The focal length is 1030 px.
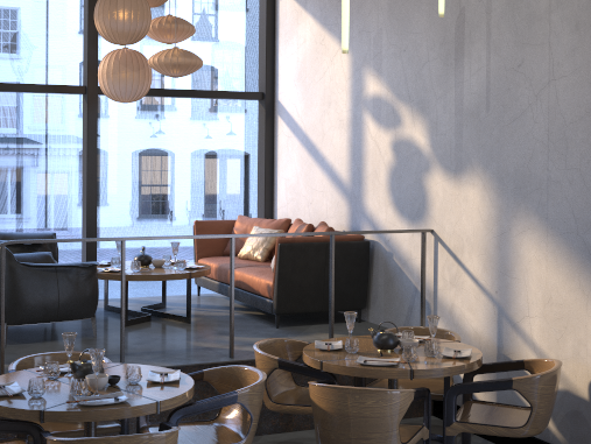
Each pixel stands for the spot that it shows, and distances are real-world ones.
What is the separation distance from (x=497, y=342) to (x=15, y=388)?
329 cm

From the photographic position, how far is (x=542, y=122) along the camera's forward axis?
6.52 meters

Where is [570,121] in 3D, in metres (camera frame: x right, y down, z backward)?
(1.68, -0.61, -6.26)

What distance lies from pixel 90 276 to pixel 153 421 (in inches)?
55.9

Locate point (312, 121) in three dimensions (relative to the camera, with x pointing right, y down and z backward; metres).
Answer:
(0.17, -0.95, -9.72)

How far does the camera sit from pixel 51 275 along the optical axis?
7.67 meters

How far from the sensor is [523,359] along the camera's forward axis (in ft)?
20.7

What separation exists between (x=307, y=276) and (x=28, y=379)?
3260mm

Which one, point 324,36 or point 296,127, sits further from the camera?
point 296,127

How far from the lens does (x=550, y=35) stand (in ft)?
21.0

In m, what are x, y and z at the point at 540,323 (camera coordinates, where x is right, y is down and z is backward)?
(1.56, 0.65, -6.60)

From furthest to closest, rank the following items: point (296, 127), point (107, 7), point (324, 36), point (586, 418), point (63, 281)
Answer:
point (296, 127)
point (324, 36)
point (107, 7)
point (63, 281)
point (586, 418)

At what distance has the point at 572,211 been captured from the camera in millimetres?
6267

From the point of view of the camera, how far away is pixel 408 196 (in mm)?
8097

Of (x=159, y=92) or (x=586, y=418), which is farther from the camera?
(x=159, y=92)

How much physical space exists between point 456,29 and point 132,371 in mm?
3562

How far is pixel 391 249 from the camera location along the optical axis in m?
8.38

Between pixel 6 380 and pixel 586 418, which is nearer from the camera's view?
pixel 6 380

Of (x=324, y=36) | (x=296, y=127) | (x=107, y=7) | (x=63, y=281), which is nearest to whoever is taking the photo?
(x=63, y=281)

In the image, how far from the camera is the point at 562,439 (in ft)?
21.1

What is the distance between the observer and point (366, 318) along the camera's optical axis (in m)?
8.80

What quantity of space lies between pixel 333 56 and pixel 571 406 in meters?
4.16

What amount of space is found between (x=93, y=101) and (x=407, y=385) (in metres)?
4.54
